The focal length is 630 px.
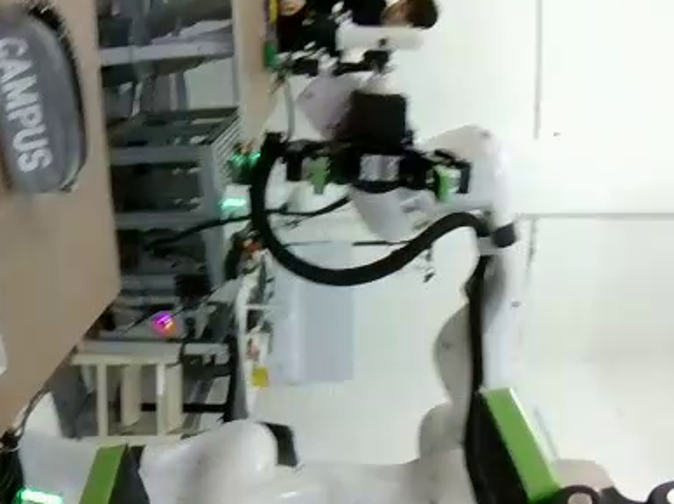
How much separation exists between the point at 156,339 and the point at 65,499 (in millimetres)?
1666

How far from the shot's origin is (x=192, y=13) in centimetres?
270.3

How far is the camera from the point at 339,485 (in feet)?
2.644

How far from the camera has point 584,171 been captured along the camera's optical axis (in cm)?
385.0

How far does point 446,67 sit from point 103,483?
382.4 cm

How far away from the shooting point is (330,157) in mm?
587

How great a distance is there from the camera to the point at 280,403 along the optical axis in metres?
3.683

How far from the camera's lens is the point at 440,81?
12.207ft

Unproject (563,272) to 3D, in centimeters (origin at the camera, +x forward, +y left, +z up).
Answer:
(408.0, -152.3, -13.8)

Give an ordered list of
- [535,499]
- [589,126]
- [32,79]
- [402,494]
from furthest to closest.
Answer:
1. [589,126]
2. [402,494]
3. [32,79]
4. [535,499]

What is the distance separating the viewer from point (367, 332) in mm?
3938

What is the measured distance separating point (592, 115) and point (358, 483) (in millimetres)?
3510

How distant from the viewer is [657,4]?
341.5cm

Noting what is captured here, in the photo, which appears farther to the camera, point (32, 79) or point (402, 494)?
point (402, 494)

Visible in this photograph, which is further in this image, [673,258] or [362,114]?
[673,258]

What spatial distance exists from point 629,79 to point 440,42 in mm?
1232

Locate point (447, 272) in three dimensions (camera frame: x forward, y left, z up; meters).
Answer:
(3.800, -0.674, -0.126)

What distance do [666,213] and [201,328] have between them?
10.297 feet

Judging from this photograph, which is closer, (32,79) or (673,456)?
(32,79)

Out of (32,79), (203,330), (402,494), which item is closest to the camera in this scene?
(32,79)

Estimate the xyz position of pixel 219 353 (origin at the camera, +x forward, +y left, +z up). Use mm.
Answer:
(2646, 499, -434)

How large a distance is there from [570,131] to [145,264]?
270.1 cm

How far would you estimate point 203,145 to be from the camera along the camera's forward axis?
2.393 m
